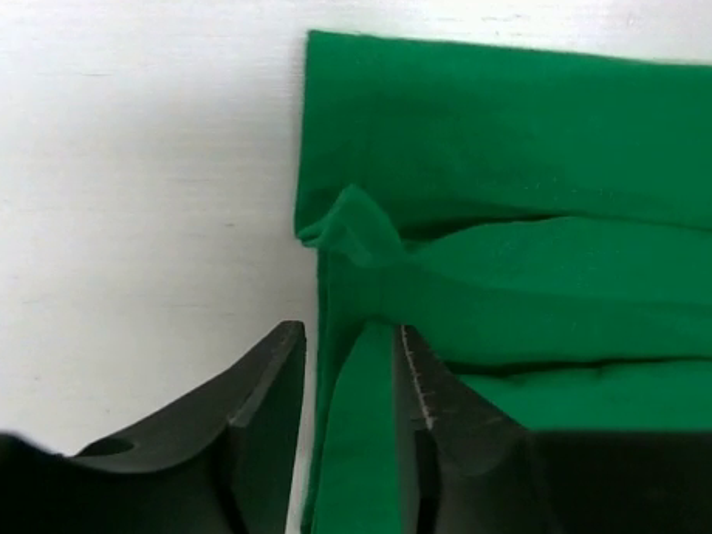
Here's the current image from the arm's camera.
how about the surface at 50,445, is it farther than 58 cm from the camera no
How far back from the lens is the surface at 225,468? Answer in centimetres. 7.4 cm
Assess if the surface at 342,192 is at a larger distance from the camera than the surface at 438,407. yes
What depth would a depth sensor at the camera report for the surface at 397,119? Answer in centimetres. 18.7 cm
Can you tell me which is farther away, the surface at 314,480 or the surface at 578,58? the surface at 314,480
